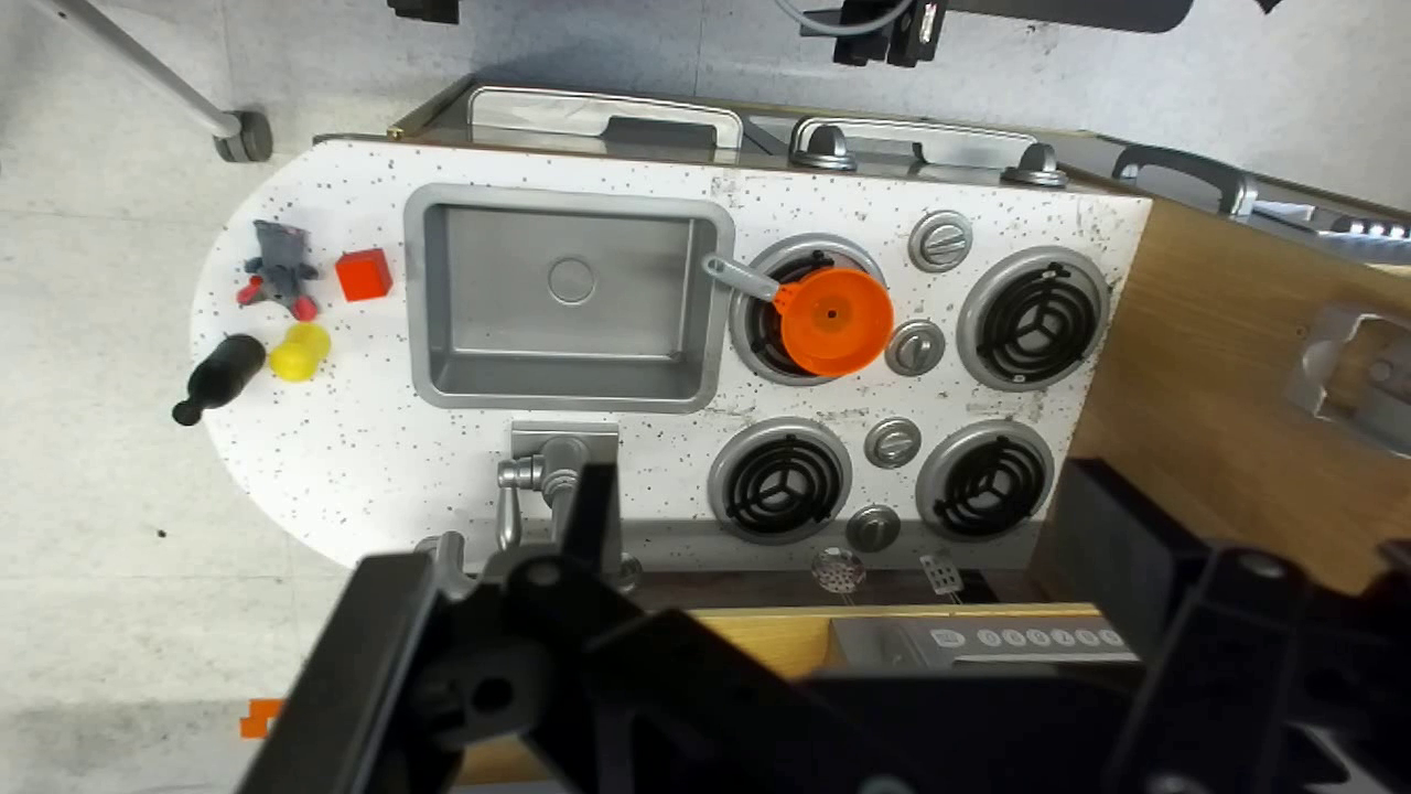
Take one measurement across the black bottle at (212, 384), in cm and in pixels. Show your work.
Real span ≈ 8.6 cm
Opposite edges: (176, 421), (256, 341)
Span in the image = √((256 − 176)² + (421 − 341)²) = 113 px
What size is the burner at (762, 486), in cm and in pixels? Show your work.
Real span ≈ 12.9 cm
Opposite edges: (711, 501), (848, 462)
Span in the image = √((848 − 711)² + (501 − 462)²) = 142 px
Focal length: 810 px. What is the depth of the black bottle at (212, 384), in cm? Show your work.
Distance = focal length × real span / span in the image = 810 × 8.6 / 113 = 61.6 cm
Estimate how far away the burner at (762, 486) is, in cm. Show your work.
Distance = focal length × real span / span in the image = 810 × 12.9 / 142 = 73.6 cm
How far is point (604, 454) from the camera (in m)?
0.693
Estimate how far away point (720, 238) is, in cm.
62.9
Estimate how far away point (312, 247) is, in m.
0.595
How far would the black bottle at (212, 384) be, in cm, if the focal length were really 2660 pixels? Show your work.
Distance = focal length × real span / span in the image = 2660 × 8.6 / 113 = 202.4 cm
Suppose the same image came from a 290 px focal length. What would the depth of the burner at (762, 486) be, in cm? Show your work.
Distance = focal length × real span / span in the image = 290 × 12.9 / 142 = 26.3 cm
